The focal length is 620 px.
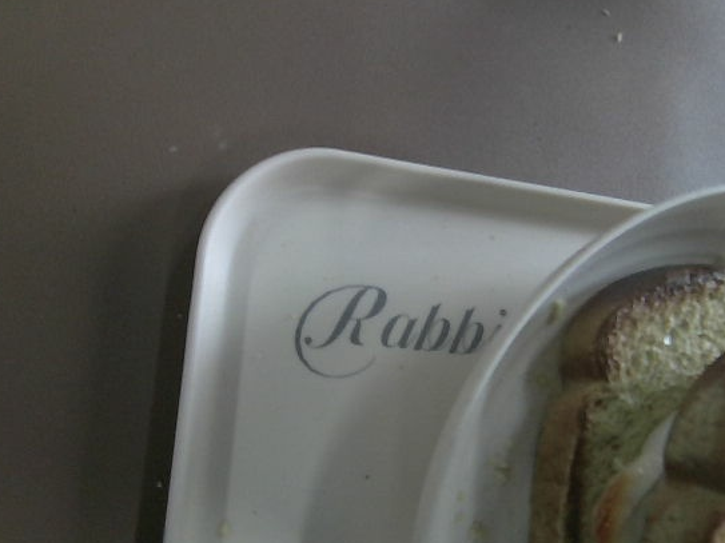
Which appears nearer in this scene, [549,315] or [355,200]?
[549,315]

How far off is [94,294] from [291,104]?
76mm

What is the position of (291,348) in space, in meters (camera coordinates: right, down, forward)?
(-0.020, 0.022, 0.175)

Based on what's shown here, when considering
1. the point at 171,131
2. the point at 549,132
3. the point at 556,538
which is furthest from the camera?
the point at 549,132

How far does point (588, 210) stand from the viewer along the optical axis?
0.684 ft

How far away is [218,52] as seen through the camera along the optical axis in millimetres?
181

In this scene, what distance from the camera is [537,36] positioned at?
215 millimetres

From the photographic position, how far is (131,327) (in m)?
0.16

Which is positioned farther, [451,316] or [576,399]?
[451,316]

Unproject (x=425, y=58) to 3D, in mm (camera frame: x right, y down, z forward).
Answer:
(20, -69, 200)

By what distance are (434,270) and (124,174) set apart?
93 mm

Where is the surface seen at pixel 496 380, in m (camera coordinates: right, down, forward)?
(0.035, 0.028, 0.160)

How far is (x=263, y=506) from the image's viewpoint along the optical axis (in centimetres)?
16.7

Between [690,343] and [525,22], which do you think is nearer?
[690,343]

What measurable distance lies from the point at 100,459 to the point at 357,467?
68mm

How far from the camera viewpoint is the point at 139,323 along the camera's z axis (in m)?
0.16

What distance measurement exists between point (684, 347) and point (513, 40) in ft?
0.38

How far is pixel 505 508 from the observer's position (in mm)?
159

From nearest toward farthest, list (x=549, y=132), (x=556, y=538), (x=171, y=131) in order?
(x=556, y=538), (x=171, y=131), (x=549, y=132)

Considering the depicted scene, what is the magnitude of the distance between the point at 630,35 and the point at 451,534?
0.19 metres

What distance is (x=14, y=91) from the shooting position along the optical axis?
0.16 metres

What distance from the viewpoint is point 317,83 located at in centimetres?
18.6

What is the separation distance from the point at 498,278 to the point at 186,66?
11.3 centimetres
